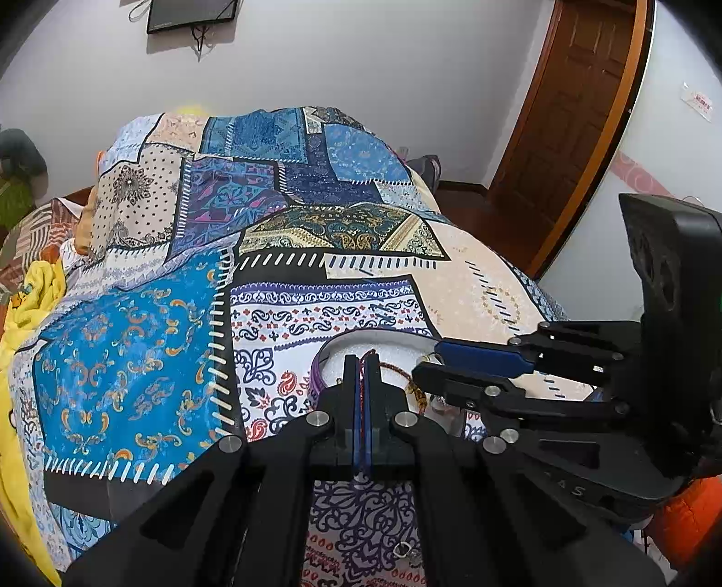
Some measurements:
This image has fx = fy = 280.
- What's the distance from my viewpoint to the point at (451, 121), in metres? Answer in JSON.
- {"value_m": 1.525}
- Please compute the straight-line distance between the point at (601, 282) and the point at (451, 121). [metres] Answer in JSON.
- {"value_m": 1.334}
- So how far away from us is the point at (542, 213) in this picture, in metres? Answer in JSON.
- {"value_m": 1.547}
